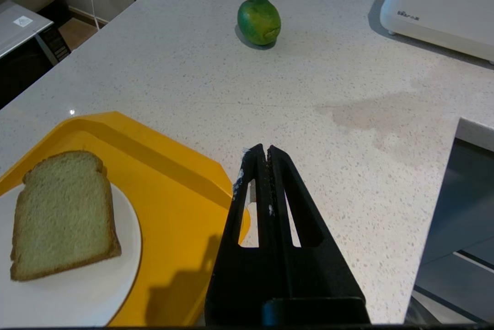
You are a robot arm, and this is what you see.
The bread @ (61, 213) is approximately 0.110 metres in width.
